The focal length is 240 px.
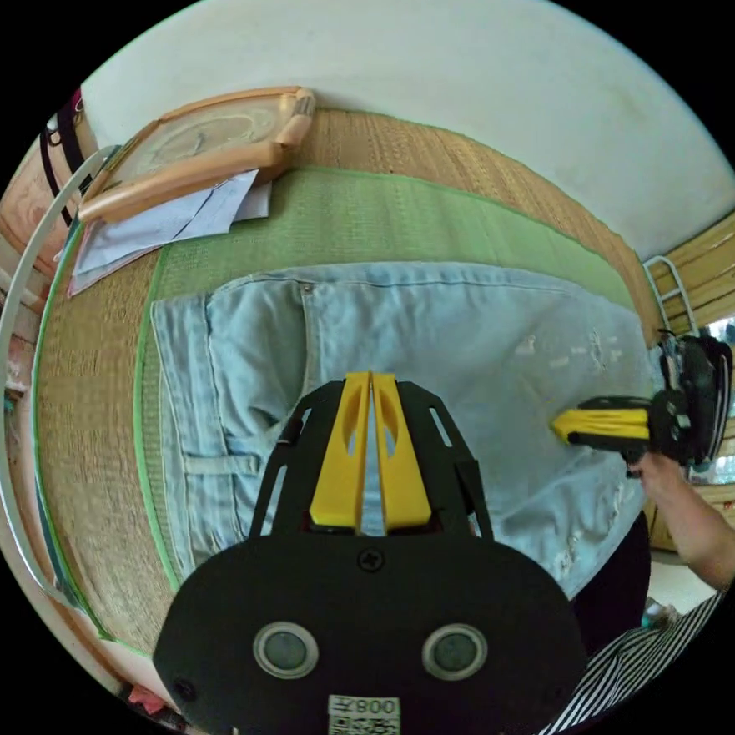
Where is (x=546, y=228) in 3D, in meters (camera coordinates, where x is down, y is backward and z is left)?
(-0.385, -0.460, -0.473)

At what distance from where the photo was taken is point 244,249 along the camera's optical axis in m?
0.275

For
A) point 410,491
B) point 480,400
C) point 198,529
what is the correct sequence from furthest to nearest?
point 480,400, point 198,529, point 410,491

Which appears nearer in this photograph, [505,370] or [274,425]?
[274,425]

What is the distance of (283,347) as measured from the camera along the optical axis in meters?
0.230

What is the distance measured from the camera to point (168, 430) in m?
0.201

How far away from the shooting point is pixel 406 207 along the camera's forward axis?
35.0 centimetres

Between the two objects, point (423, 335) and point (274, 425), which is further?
point (423, 335)

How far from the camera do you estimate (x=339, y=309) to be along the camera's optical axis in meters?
0.261

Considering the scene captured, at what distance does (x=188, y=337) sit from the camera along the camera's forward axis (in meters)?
0.212

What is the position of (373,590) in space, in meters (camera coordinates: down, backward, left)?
(0.049, -0.037, -0.001)

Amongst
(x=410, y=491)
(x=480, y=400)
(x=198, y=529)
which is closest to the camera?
(x=410, y=491)

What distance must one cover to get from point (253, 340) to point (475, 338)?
275 mm

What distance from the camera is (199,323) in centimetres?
21.5

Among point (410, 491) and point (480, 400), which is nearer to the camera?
point (410, 491)

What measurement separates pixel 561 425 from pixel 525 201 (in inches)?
23.45

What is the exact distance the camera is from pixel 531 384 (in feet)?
1.013

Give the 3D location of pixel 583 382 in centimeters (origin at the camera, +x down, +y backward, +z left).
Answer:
(2.1, -33.2, -41.0)

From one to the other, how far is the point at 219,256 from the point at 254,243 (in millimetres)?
50

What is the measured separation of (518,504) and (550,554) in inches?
6.73

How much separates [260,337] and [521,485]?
371 mm

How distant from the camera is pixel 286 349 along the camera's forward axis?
0.231 meters

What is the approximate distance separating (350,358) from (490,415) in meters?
0.197
